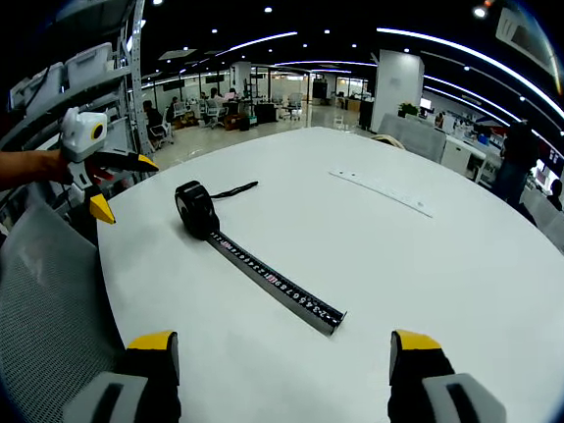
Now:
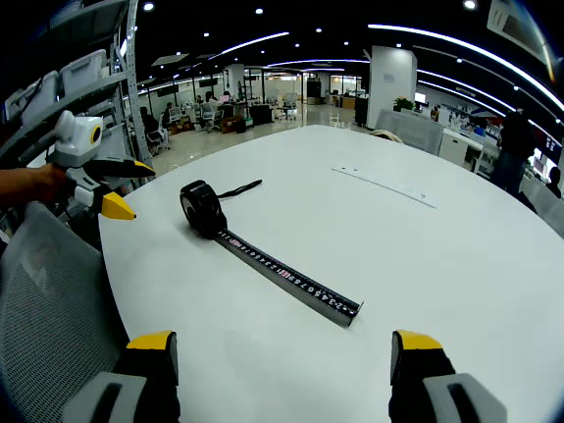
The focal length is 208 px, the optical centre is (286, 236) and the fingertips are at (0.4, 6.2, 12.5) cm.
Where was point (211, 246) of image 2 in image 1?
[203, 247]
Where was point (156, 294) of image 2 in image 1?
[150, 294]
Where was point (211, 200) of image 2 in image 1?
[204, 201]
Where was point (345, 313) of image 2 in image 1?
[328, 321]
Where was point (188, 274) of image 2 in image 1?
[180, 274]
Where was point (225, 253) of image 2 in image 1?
[216, 255]
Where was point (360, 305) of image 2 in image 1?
[344, 314]
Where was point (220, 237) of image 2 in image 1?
[212, 238]
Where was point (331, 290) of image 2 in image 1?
[315, 298]
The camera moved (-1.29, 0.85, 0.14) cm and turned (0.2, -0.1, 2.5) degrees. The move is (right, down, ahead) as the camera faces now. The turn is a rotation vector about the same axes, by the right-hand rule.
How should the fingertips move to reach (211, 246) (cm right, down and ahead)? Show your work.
Match in image 1: (203, 247)
Lens distortion: small
With the camera's turn undone = (203, 247) rotated by (-0.2, 0.1, -2.5) degrees = (204, 251)
Shift in x = 204 - 211 = -7 px, too small to triangulate
Estimated depth ~ 31.6 cm
Right of the camera ~ -11.9 cm
Down from the camera ~ 1.6 cm
From the fingertips = (right, down, depth) - fingertips = (-11.9, 1.6, 31.6) - (0.4, 6.2, 12.5) = (-12.3, -4.6, 19.1) cm
Between the fingers? no
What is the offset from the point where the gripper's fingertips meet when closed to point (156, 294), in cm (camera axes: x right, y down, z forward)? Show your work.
Match in image 1: (150, 294)
Lens distortion: too large to triangulate
Estimated depth ~ 24.2 cm
Right of the camera ~ -18.2 cm
Down from the camera ~ 8.1 cm
From the fingertips = (right, down, depth) - fingertips = (-18.2, 8.1, 24.2) - (0.4, 6.2, 12.5) = (-18.6, 1.9, 11.7) cm
Between the fingers? no
